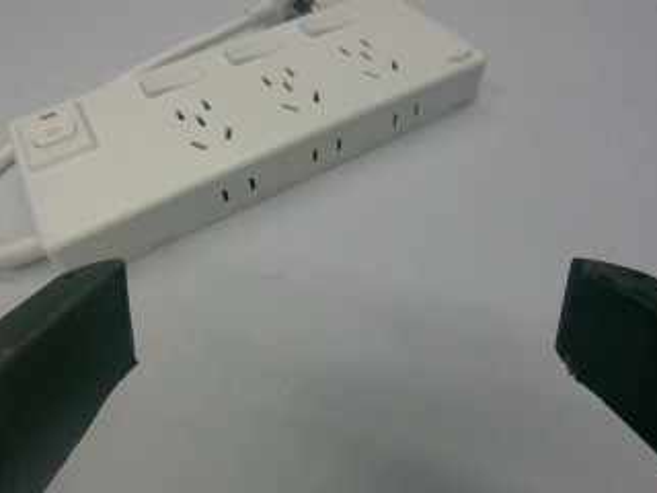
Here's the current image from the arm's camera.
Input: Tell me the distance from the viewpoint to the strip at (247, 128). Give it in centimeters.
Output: Approximately 19.0 cm.
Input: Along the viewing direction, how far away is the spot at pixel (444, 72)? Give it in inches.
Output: Approximately 8.3 in.
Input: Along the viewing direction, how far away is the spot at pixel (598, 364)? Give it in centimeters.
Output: Approximately 8.4 cm.
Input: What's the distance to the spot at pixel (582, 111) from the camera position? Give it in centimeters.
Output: Approximately 23.1 cm.
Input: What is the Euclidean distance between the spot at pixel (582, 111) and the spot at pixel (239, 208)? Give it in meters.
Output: Approximately 0.178 m.
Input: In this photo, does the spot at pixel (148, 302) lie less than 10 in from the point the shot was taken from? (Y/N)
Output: Y.
